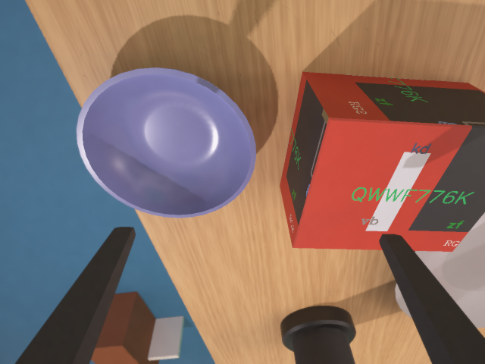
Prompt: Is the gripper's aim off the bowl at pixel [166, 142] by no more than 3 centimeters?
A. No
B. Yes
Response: A.

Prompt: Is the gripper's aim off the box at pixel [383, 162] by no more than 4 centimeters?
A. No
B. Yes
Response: A.

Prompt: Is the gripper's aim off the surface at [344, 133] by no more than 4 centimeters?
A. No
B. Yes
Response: A.

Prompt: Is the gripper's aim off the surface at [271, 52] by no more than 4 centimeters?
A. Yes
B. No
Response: B.

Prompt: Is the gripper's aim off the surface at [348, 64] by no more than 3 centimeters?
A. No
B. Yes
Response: A.

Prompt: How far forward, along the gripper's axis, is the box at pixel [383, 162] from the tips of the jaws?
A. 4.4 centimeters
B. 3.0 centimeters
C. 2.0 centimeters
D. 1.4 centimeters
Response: B.

